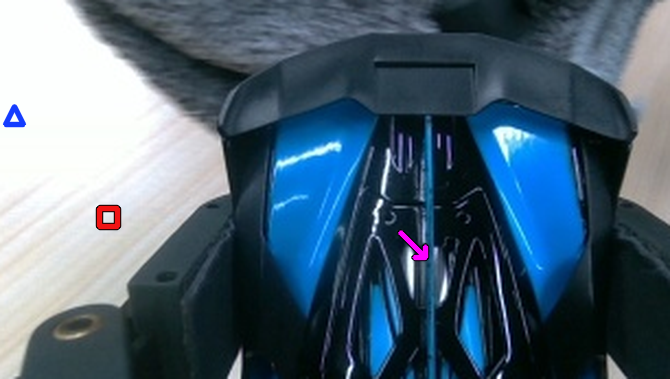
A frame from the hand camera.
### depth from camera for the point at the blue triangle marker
9.1 inches

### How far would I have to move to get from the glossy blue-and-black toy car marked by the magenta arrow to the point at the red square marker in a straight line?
6.4 inches

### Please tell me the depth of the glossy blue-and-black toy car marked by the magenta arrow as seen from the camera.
2.9 inches

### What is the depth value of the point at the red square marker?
7.8 inches

